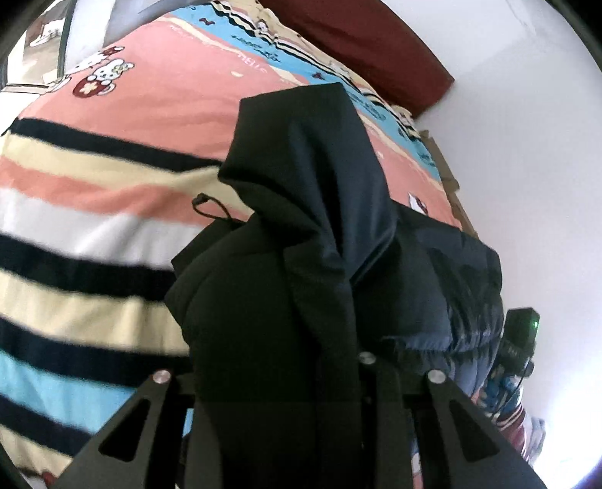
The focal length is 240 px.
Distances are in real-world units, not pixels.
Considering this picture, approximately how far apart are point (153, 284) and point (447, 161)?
152.4cm

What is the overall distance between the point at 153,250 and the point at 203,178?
0.11m

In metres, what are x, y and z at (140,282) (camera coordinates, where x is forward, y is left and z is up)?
(0.190, 0.157, -0.035)

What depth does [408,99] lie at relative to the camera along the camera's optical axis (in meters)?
1.28

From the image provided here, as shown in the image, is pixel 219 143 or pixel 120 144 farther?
pixel 219 143

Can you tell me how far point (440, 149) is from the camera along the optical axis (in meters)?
1.23

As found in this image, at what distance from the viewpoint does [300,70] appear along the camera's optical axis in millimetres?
714

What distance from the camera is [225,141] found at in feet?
1.10

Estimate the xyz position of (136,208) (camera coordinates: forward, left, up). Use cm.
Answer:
(21.3, 18.3, 4.2)

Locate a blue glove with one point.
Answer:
(498,389)

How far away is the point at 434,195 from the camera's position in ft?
3.21

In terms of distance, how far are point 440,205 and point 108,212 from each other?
1189 mm

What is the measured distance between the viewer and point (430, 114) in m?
1.33

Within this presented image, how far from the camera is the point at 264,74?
535 millimetres

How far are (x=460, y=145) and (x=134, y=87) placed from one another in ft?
5.06

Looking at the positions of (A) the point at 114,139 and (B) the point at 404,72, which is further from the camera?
(B) the point at 404,72

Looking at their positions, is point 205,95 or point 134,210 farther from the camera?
point 205,95

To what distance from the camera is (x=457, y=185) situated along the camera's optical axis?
107.9 cm
